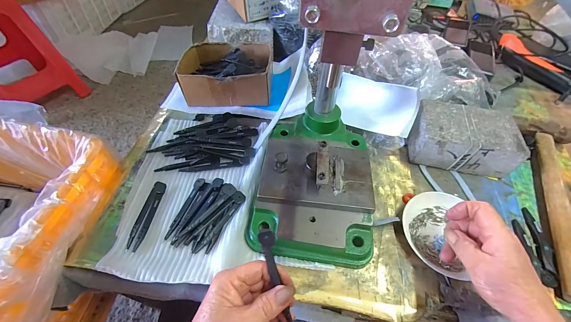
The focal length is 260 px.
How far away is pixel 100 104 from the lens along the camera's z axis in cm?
119.0

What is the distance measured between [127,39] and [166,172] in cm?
138.2

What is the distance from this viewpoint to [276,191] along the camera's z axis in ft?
1.11

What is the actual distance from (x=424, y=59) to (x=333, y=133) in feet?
0.66

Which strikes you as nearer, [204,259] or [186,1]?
[204,259]

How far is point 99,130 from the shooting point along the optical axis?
109.1 cm

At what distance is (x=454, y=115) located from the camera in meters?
0.42

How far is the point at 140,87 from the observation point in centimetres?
125.4

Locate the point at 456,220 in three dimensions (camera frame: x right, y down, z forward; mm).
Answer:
(191, 66, 293)

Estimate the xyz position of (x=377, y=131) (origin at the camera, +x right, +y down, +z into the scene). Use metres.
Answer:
(0.154, -0.049, 0.440)

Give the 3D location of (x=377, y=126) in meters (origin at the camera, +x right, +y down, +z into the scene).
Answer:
(0.155, -0.059, 0.443)

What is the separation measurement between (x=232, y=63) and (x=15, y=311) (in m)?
0.44

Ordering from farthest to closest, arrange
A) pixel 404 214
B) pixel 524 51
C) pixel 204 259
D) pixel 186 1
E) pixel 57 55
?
1. pixel 186 1
2. pixel 57 55
3. pixel 524 51
4. pixel 404 214
5. pixel 204 259

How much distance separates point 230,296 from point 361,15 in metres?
0.25

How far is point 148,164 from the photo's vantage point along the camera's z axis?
41.0cm

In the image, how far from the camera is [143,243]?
33.3 cm

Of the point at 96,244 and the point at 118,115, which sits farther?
the point at 118,115

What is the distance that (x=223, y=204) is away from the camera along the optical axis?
0.36 metres

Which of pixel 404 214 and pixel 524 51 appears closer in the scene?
pixel 404 214

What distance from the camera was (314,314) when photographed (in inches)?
12.08

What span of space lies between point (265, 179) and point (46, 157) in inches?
13.57

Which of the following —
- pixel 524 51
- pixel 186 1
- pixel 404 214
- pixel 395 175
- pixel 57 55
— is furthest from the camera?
pixel 186 1

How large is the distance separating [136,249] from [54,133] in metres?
0.22
